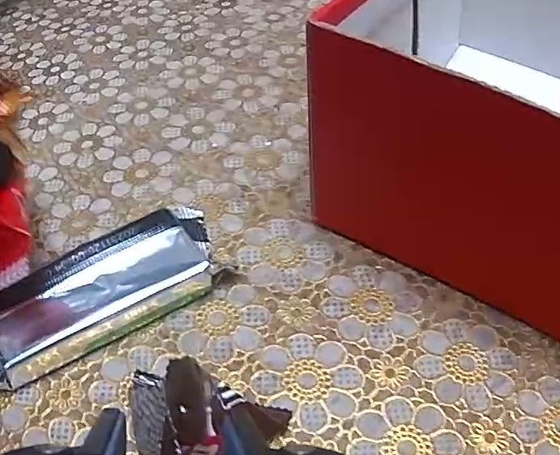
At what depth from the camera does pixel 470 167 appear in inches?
8.12

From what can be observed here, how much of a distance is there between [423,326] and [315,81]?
109 mm

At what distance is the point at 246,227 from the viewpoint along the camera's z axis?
29.0 cm

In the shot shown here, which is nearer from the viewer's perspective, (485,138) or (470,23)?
(485,138)

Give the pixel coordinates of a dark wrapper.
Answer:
(189, 436)

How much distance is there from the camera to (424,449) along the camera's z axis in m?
0.211

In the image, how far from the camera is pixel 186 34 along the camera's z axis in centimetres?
42.7

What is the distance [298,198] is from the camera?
0.303 m

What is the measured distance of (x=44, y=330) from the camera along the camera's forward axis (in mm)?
230

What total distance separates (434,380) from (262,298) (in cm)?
8.2

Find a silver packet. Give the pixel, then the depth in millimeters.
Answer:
(100, 311), 236 millimeters

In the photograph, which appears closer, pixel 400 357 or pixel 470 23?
pixel 400 357

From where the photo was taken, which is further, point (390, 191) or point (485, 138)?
point (390, 191)

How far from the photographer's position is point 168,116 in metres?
0.357

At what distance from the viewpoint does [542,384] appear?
226 millimetres

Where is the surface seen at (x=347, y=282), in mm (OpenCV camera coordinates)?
(30, 24, 266)

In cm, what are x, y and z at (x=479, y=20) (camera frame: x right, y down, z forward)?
(13.6, -13.8, 37.3)

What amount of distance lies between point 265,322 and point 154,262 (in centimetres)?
5.3

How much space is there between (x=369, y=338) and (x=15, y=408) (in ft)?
0.493
